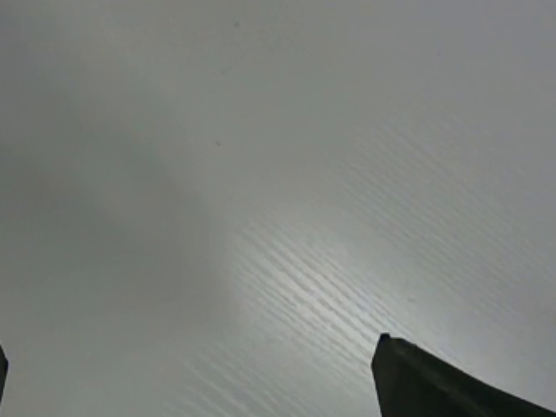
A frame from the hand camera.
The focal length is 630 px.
Q: How far off is the spot at pixel (35, 79) from whoever took this picture (centimetres)?
A: 27.1 cm
Q: Find the distance between the spot at pixel (251, 66) and the camera. [centimetres]
A: 28.8 cm
Q: depth from camera for the spot at pixel (142, 342)
[centimetres]
A: 28.3 cm
Q: Give me the depth of the spot at pixel (45, 414). [centimetres]
A: 27.6 cm
Q: Looking at this photo, what's the depth of the spot at pixel (125, 58) (centimetres)?
A: 27.8 cm
Q: Let me know the depth of the spot at pixel (190, 245). [centimetres]
A: 28.6 cm
Q: How far off is the spot at pixel (524, 277) from whoever took this picture (centimetres)?
A: 31.5 cm
